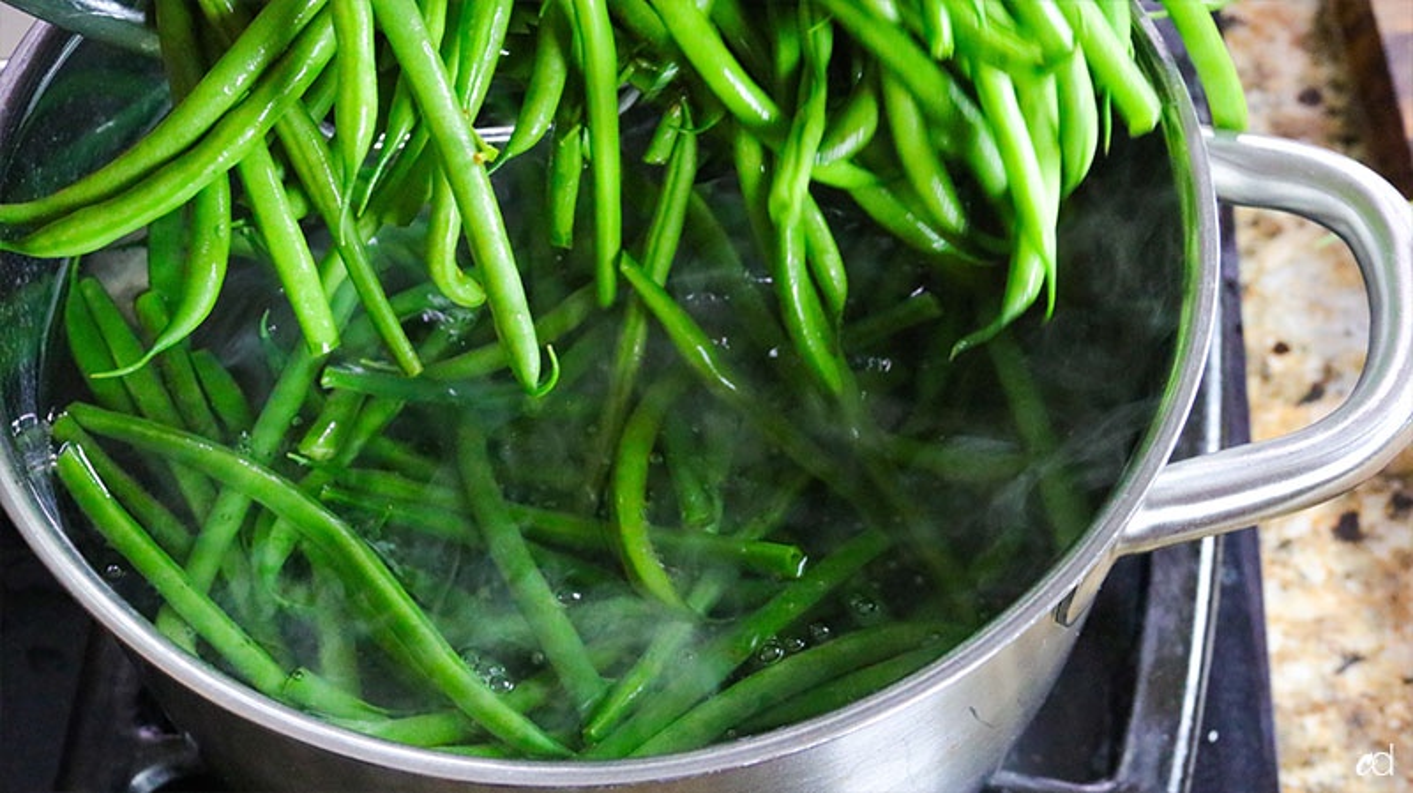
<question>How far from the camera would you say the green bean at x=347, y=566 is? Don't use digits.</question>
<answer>Four hundred twenty-seven millimetres.</answer>
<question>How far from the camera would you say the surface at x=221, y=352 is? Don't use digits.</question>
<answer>Four hundred seventy-two millimetres.</answer>
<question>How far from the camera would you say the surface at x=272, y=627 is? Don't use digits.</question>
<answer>Four hundred thirty-one millimetres.</answer>
